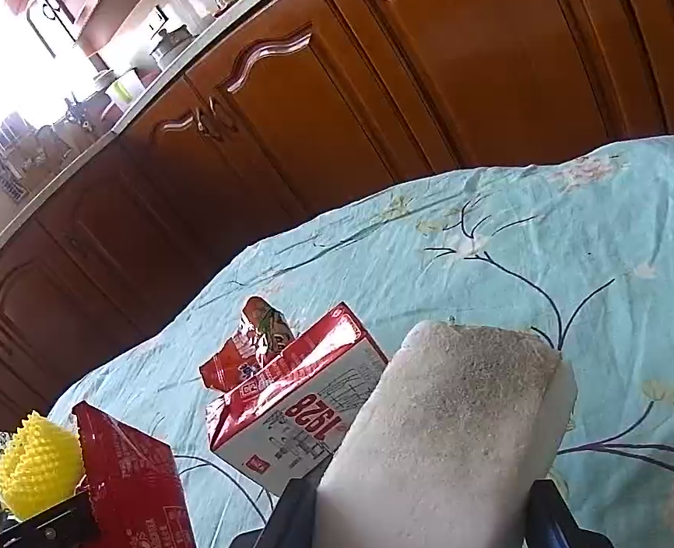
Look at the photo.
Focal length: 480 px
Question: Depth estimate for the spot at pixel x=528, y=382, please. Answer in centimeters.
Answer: 10.7 cm.

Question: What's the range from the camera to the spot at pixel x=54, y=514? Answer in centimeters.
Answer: That's 15.5 cm.

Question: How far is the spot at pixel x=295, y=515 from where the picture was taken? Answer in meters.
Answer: 0.095 m.

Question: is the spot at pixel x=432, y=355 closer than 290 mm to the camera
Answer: yes

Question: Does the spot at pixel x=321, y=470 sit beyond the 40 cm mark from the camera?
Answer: no

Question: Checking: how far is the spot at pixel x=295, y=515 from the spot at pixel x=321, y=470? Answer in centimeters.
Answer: I get 11.7 cm.

